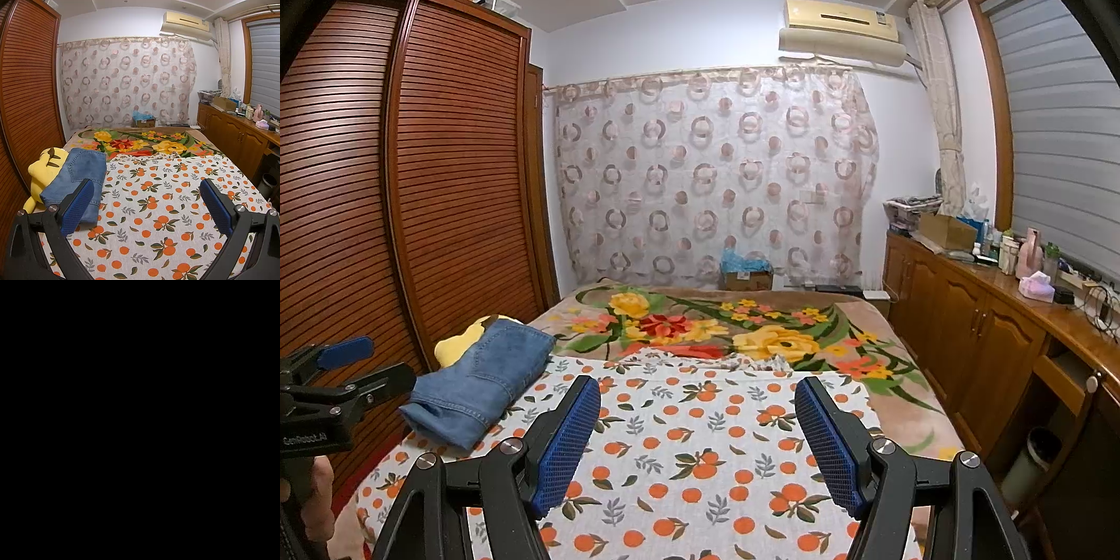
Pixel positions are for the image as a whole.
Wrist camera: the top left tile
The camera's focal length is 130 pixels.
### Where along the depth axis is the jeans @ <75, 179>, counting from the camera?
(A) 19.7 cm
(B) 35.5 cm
B

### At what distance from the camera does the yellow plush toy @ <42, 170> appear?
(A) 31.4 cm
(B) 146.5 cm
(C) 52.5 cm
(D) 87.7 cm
C

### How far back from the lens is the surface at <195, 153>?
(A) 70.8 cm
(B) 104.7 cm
B

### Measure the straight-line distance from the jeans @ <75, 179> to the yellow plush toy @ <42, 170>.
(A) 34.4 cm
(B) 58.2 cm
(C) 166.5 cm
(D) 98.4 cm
A

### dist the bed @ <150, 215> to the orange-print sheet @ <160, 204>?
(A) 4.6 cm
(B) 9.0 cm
A

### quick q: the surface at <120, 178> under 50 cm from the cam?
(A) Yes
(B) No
A

